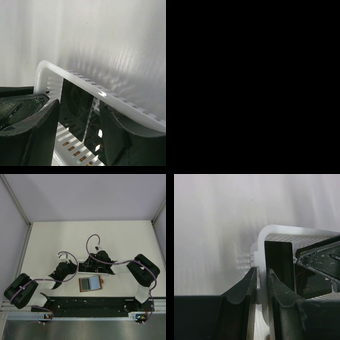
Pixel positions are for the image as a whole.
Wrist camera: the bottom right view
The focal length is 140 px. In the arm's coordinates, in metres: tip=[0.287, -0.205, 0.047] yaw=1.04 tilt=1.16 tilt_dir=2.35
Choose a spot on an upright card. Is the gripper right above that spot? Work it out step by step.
Upright card: at (278, 261)
Going straight down, the gripper lands at: (248, 274)
Gap right in the picture ≈ 0.037 m
Gap up in the picture ≈ 0.017 m
Picture right, in the arm's axes = (cos(yaw), sin(yaw)) = (cos(1.04), sin(1.04)) = (0.506, 0.862)
Picture up, in the arm's axes = (-sin(yaw), cos(yaw)) = (-0.862, 0.506)
Move = gap right × picture right + gap up × picture up = 0.037 × (0.506, 0.862) + 0.017 × (-0.862, 0.506) = (0.004, 0.040) m
Goal = tip + move = (0.287, -0.205) + (0.004, 0.040) = (0.291, -0.165) m
Length of the move = √(0.004² + 0.040²) = 0.040 m
Lined up (within 0.02 m)? 0.040 ≥ 0.02, so no
